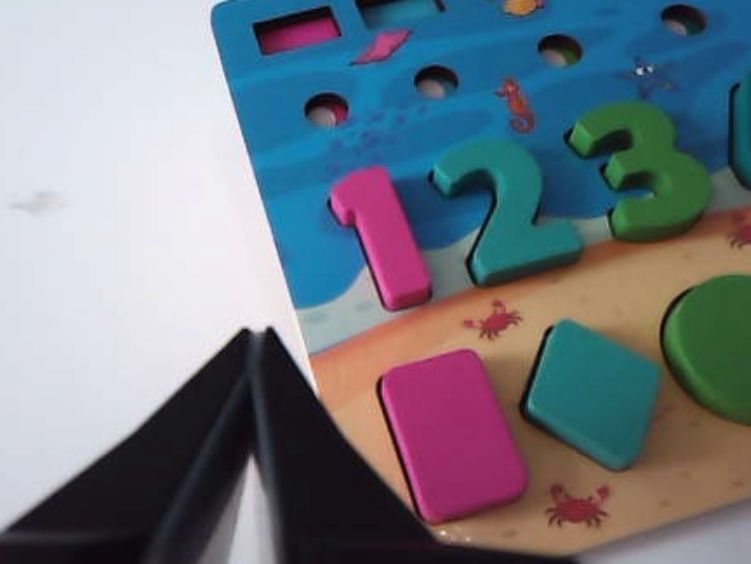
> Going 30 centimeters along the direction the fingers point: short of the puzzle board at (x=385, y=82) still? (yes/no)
No.
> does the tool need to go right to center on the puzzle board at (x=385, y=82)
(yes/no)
Yes.
